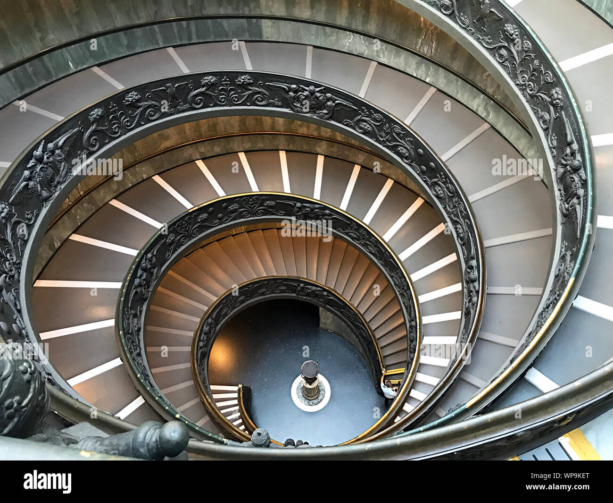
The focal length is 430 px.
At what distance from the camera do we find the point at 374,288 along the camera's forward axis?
12.5 m

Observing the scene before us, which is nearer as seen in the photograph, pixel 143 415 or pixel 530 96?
pixel 530 96

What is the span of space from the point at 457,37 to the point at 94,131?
652 centimetres

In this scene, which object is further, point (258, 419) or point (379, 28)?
point (258, 419)

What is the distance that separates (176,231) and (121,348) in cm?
336

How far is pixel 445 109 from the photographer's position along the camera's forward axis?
913 centimetres

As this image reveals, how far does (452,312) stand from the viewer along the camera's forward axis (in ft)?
29.2

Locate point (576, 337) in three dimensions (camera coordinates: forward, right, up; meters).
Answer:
(4.17, 2.60, -0.83)

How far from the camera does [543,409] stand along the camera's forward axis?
2820mm

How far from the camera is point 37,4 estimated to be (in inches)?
307

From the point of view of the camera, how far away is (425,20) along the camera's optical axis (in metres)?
8.71

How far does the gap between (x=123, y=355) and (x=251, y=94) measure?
580 cm

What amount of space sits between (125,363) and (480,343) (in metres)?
5.80

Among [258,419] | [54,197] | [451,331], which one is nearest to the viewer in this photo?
[54,197]

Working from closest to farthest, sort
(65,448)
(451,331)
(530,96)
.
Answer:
(65,448) < (530,96) < (451,331)

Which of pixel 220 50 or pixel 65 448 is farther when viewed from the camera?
pixel 220 50

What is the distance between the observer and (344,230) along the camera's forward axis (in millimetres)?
11281

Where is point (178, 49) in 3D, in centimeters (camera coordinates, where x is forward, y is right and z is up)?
(947, -281, 441)

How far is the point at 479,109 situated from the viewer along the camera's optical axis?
28.9 ft

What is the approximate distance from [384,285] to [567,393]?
982 centimetres

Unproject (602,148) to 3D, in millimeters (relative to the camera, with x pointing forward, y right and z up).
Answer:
(5133, 3517, 1220)

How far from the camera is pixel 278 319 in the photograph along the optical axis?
48.1 feet

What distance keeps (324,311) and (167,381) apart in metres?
5.42
